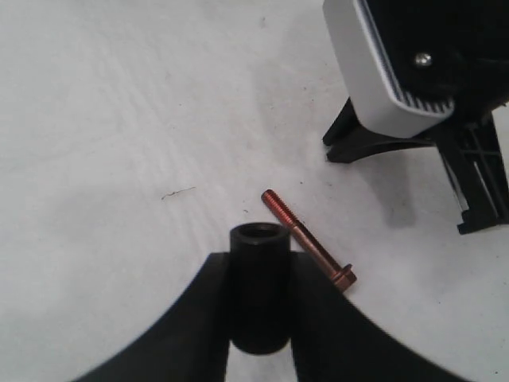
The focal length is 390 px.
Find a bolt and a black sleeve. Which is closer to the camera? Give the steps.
Bolt: at (306, 237), depth ≈ 22.9 cm
Black sleeve: at (258, 290), depth ≈ 10.4 cm
Depths: 10.4 < 22.9
Closer: black sleeve
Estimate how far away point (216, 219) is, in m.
0.233
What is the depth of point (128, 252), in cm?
21.2
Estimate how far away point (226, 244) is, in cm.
22.6
